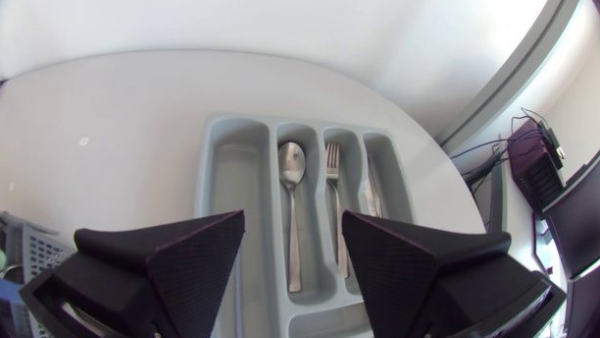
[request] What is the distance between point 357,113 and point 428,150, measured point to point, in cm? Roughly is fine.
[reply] 19 cm or so.
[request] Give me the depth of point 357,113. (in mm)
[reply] Depth: 436 mm.
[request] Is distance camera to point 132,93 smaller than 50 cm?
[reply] Yes
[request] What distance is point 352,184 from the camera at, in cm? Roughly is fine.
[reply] That's 32 cm.
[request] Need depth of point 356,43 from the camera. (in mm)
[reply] Approximately 467 mm.
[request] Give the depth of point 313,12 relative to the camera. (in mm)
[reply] 390 mm, roughly.
